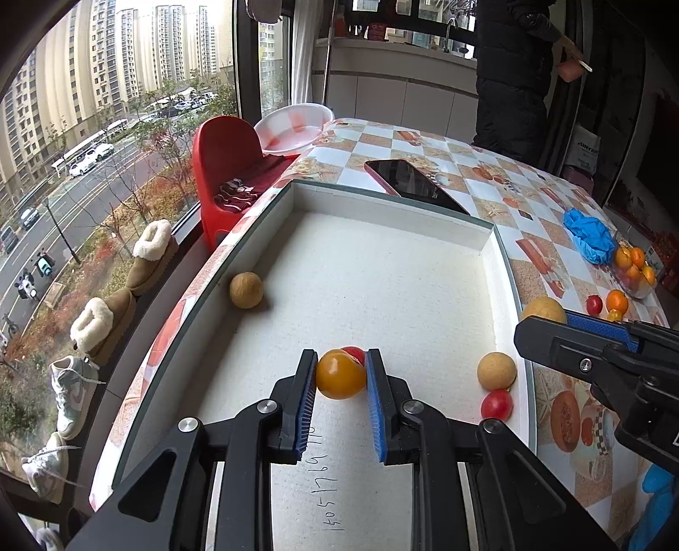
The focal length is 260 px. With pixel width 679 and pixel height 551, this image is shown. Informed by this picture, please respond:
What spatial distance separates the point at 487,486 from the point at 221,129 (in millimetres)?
967

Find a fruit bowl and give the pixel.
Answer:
(632, 271)

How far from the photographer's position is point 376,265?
0.216 meters

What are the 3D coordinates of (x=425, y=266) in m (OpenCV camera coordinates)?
(0.073, -0.021, 0.220)

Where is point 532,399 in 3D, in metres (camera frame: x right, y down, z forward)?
(0.113, 0.065, 0.115)

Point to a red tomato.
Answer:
[497, 405]

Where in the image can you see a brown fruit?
(497, 371)

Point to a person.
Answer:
(514,76)

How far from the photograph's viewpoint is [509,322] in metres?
0.164

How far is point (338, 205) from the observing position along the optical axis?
9.85 inches

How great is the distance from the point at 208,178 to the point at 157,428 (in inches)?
30.79

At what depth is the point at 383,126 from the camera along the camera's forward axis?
1.704 ft

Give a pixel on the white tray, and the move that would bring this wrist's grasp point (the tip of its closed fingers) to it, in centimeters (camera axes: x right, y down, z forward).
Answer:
(382, 271), offset (3.3, -4.9, 8.1)

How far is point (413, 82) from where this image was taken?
1107 millimetres

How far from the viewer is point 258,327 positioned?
169mm

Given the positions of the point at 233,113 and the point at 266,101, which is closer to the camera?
the point at 233,113

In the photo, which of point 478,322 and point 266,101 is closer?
point 478,322

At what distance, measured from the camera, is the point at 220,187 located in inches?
29.11

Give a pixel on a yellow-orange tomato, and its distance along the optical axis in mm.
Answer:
(340,375), 106 mm

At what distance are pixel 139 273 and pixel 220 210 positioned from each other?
31.6 cm

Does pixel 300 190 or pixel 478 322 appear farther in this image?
pixel 300 190

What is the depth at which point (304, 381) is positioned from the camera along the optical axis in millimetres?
93

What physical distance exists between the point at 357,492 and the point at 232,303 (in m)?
0.147
